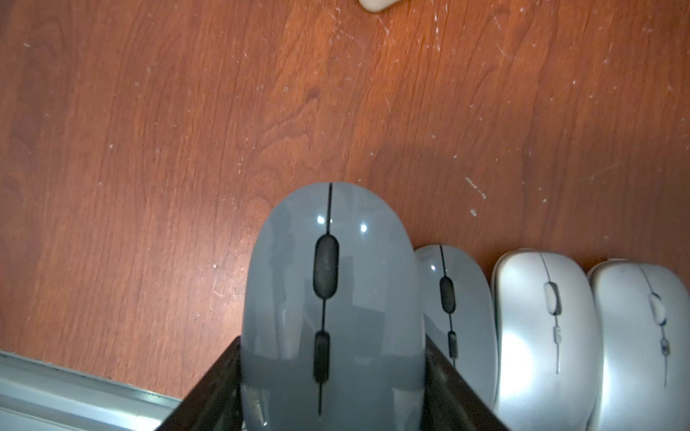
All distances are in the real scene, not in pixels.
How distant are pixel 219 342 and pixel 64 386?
0.345 ft

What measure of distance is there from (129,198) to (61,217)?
0.05m

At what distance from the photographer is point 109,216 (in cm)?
16.1

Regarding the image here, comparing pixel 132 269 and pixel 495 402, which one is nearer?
pixel 495 402

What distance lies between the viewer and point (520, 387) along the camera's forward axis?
0.14 meters

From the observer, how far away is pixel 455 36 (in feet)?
0.53

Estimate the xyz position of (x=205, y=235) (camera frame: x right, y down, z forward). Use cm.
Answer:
(-8.7, 1.3, 16.1)

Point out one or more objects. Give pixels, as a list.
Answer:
- dark grey mouse (328,261)

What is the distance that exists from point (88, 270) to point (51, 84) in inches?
4.70

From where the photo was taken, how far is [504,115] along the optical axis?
0.533 ft

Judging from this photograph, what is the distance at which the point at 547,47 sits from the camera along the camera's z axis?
0.534 ft

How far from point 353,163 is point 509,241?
116 millimetres

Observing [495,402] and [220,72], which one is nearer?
[495,402]

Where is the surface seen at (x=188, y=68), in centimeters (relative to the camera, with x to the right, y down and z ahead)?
(-9.9, -9.1, 16.2)

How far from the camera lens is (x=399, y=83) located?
16.2 cm

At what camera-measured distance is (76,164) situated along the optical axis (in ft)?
0.53

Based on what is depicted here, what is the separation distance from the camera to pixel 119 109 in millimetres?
162

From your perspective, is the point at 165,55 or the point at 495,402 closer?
the point at 495,402
